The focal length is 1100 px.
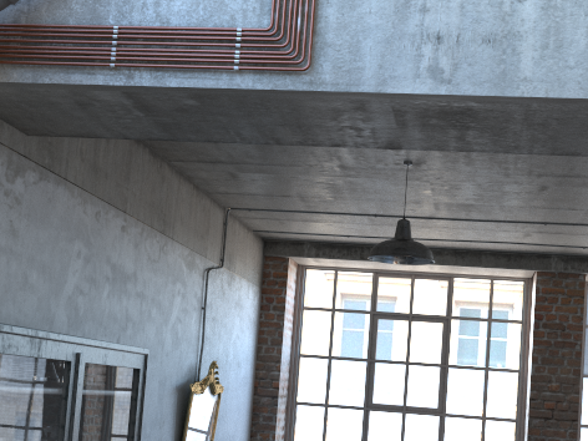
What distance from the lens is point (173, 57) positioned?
5023mm

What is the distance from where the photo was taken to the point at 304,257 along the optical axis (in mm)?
13203

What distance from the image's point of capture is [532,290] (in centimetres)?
1346

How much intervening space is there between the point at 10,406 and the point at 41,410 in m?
0.37

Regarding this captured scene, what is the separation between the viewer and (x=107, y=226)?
7.67m

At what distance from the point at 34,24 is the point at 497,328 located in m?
9.48

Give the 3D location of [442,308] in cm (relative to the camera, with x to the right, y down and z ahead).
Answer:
(185, 109, 1371)

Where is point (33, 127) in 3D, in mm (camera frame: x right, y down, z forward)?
(-1424, -505, 6041)

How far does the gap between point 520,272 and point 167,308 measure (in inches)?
208

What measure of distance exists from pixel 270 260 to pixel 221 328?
2.23 metres

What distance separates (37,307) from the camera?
649 centimetres

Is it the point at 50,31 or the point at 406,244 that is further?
the point at 406,244

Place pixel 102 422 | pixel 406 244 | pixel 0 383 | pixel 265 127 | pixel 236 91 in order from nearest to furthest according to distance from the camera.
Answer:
pixel 0 383, pixel 236 91, pixel 265 127, pixel 102 422, pixel 406 244

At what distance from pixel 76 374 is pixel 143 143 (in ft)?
10.5

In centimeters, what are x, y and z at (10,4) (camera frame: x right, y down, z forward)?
(-128, -97, 503)

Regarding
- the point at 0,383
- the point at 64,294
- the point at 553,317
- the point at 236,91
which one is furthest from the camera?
the point at 553,317

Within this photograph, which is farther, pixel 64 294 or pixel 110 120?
pixel 64 294

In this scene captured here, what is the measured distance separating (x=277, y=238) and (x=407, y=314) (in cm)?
196

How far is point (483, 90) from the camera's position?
4779mm

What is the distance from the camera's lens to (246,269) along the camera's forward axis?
40.5 feet

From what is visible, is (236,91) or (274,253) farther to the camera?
(274,253)

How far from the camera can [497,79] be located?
478 centimetres

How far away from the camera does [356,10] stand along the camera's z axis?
4.93 m
